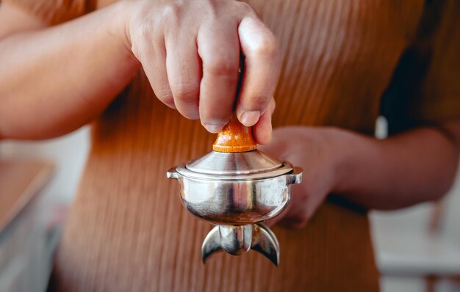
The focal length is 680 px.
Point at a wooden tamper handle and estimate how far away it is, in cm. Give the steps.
Position in the image: (234, 138)
Edge pixels: (214, 142), (251, 135)
Size in the image = √((251 - 214)² + (142 - 135)²) = 38 px
Real size ≈ 2.4 cm
Distance = focal length × real size / size in the image = 680 × 2.4 / 38 = 42.9 cm
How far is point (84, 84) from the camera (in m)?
0.548
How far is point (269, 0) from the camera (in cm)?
63.7
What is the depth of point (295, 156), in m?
0.555
